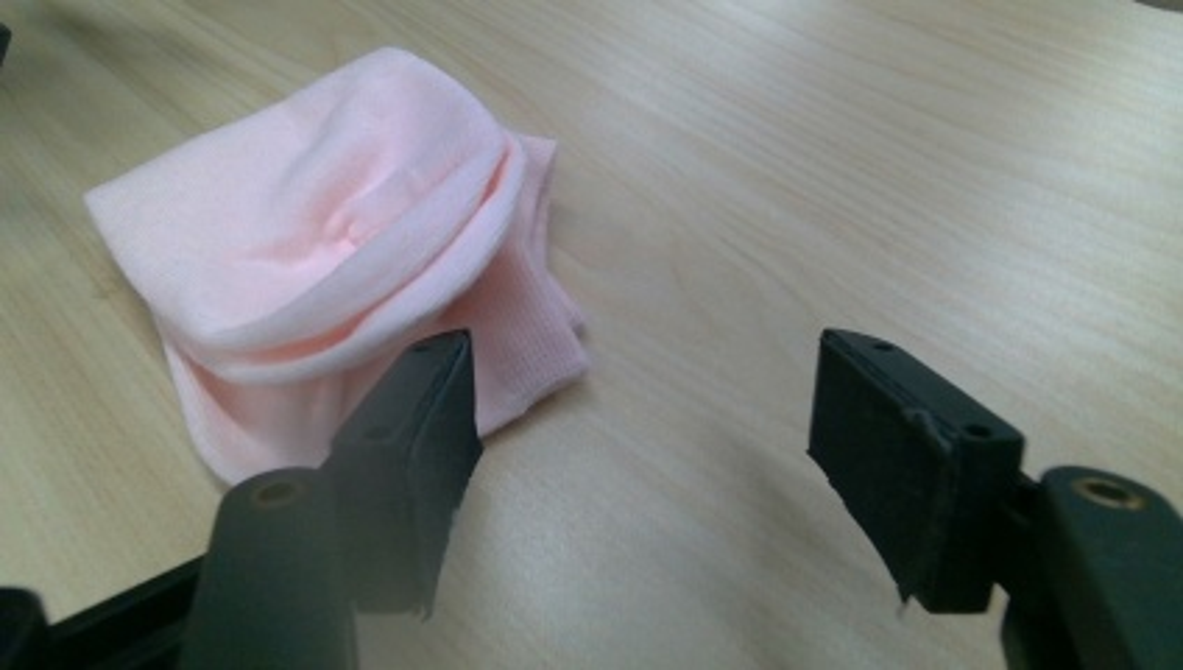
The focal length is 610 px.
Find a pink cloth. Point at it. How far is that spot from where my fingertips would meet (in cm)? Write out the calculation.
Where the fingertips would meet: pixel (638, 369), depth ≈ 11.2 cm
Pink cloth: pixel (327, 235), depth ≈ 12.6 cm
Ahead = object depth − fingertip depth = 12.6 − 11.2 = 1.4 cm
Right of the fingertips ≈ -6.3 cm
Down from the fingertips ≈ -2.7 cm
Total distance = √(ahead² + right² + down²) = √(1.4² + (-6.3)² + (-2.7)²) = 7.0 cm
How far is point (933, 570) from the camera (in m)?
0.069
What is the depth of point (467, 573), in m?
0.105
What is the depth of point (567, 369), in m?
0.127
